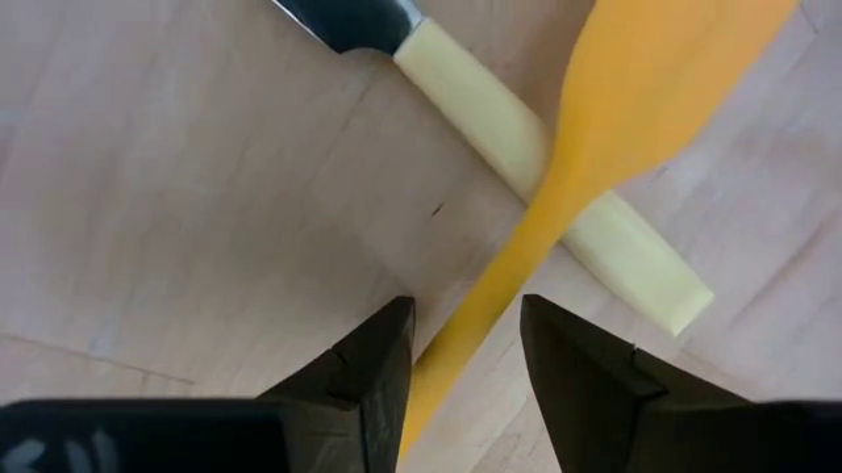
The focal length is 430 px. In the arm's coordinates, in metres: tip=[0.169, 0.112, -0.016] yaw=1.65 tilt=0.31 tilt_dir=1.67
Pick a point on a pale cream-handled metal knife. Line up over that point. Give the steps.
Pale cream-handled metal knife: at (528, 150)
Going straight down, the gripper lands at: (461, 310)
Offset right in the picture ~ 0.008 m
Offset up in the picture ~ 0.042 m
Picture right, in the arm's axes = (cos(yaw), sin(yaw)) = (cos(1.65), sin(1.65)) = (-0.079, 0.997)
Picture up, in the arm's axes = (-sin(yaw), cos(yaw)) = (-0.997, -0.079)
Move = offset right * picture right + offset up * picture up = 0.008 * (-0.079, 0.997) + 0.042 * (-0.997, -0.079) = (-0.043, 0.005) m
New position = tip + move = (0.169, 0.112) + (-0.043, 0.005) = (0.126, 0.117) m
Length of the move = sqrt((-0.043)**2 + 0.005**2) = 0.043 m
Lined up before moving (within 0.02 m)? 0.043 >= 0.02, so no
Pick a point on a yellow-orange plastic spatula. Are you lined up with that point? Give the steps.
Yellow-orange plastic spatula: at (578, 171)
Going straight down, the gripper lands at: (461, 310)
Offset right in the picture ~ 0.018 m
Offset up in the picture ~ 0.039 m
Picture right, in the arm's axes = (cos(yaw), sin(yaw)) = (cos(1.65), sin(1.65)) = (-0.079, 0.997)
Picture up, in the arm's axes = (-sin(yaw), cos(yaw)) = (-0.997, -0.079)
Move = offset right * picture right + offset up * picture up = 0.018 * (-0.079, 0.997) + 0.039 * (-0.997, -0.079) = (-0.040, 0.015) m
New position = tip + move = (0.169, 0.112) + (-0.040, 0.015) = (0.129, 0.127) m
Length of the move = sqrt((-0.040)**2 + 0.015**2) = 0.043 m
Lined up (within 0.02 m)? 0.043 >= 0.02, so no
